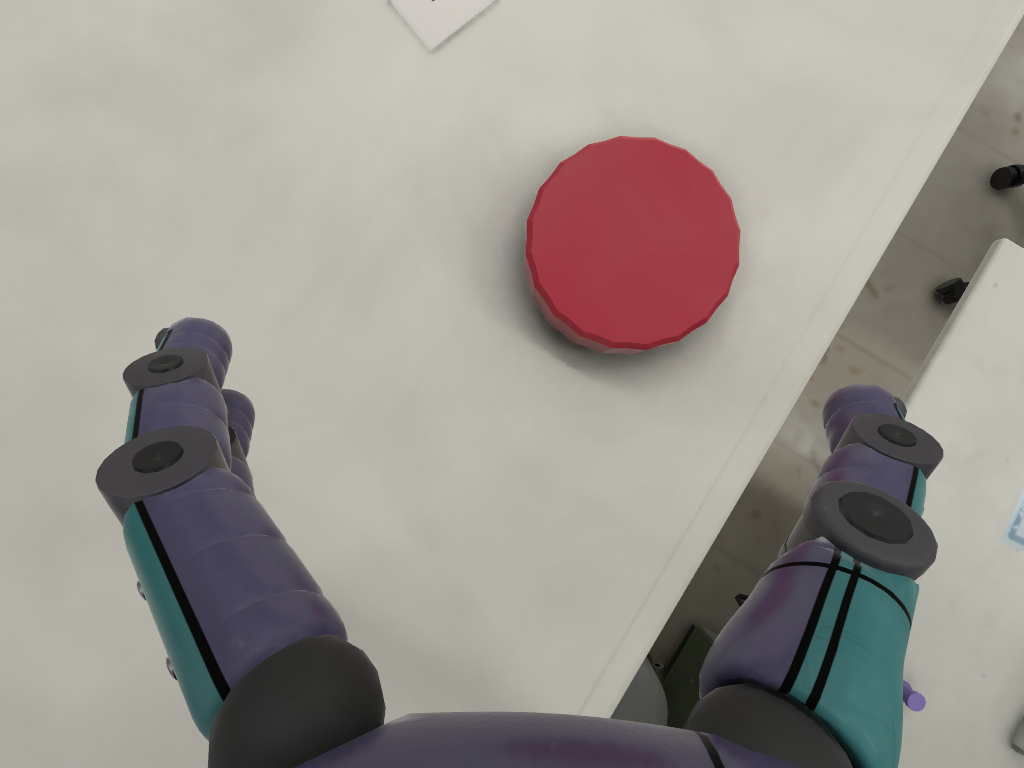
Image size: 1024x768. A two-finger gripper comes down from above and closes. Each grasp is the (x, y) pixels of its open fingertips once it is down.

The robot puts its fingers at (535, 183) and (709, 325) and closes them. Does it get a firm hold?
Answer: Yes

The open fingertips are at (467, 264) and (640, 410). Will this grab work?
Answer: No

